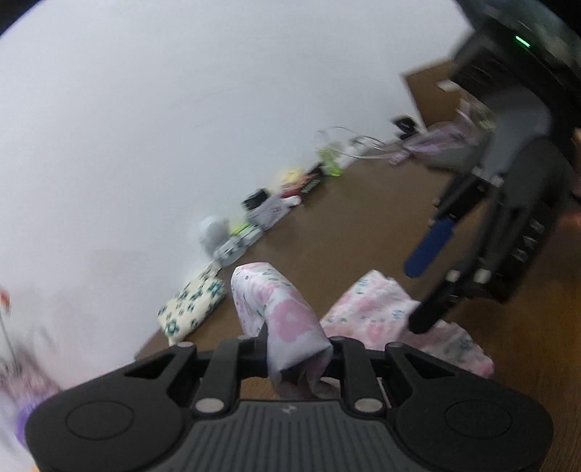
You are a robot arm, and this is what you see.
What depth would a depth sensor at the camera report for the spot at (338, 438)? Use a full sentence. Relative to the camera, the spot at (338, 438) sits at a depth of 1.8 inches.
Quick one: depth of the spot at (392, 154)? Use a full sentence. The distance from the camera to the spot at (392, 154) is 24.4 inches.
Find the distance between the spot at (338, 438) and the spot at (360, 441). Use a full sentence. A straight line from the spot at (338, 438) to the spot at (360, 441) would be 0.2 inches long.
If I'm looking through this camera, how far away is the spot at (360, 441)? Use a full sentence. In camera coordinates, the spot at (360, 441) has a depth of 1.8 inches.
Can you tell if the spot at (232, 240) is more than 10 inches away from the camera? yes
